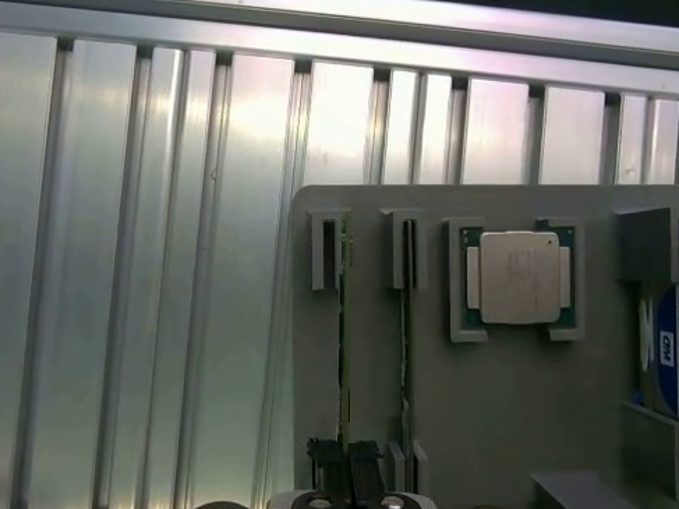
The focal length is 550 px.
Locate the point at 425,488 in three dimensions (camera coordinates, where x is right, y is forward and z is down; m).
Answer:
(0.039, 0.250, 0.106)

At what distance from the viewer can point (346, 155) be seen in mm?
272

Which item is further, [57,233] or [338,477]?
[57,233]

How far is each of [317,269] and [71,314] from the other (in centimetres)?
12.3

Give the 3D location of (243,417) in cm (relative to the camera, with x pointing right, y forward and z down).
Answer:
(-4.7, 26.6, 8.0)

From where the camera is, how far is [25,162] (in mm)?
262

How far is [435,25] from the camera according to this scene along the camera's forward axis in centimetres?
27.7

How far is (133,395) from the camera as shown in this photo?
263mm

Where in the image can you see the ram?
(342, 346)

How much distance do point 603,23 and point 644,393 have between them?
18.6cm

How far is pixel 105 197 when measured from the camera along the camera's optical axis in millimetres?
264

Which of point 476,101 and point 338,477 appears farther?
point 476,101

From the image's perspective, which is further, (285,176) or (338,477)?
(285,176)

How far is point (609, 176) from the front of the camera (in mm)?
285

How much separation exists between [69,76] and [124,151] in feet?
0.158

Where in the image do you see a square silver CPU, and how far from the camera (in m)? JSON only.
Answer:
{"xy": [520, 278], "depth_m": 0.258}

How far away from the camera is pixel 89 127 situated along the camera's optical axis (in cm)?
26.5

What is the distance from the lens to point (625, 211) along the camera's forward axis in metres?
0.276

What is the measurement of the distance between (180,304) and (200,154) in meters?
0.075
